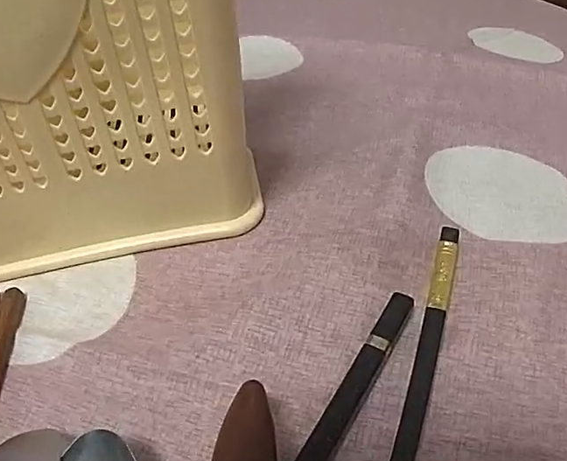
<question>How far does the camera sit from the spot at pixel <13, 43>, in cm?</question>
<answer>13.6 cm</answer>
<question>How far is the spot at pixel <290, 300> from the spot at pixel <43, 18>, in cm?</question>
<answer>11.4 cm</answer>
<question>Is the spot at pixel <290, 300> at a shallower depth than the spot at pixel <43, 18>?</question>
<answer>No</answer>
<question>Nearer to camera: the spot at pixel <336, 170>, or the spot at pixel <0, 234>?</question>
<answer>The spot at pixel <0, 234></answer>
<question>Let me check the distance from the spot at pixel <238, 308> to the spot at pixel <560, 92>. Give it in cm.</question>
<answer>24.2 cm</answer>
